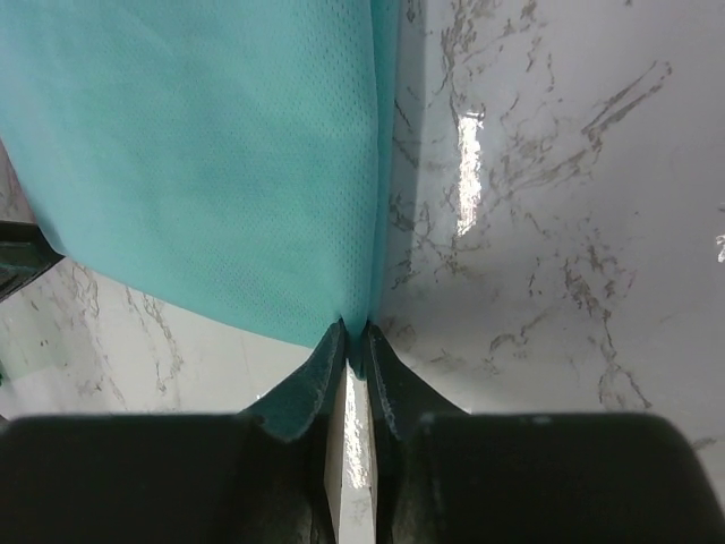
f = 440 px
* **real distance the spot at column 192, row 249 to the spot at column 660, row 351:** 0.16 metres.
* **depth of the spot at column 192, row 249:** 0.17 metres.
* **nearer of the spot at column 660, row 351 and the spot at column 43, row 410:** The spot at column 660, row 351.
* **the spot at column 565, row 329 depth:** 0.12 metres.
* **estimated depth of the spot at column 369, row 502:** 0.19 metres.
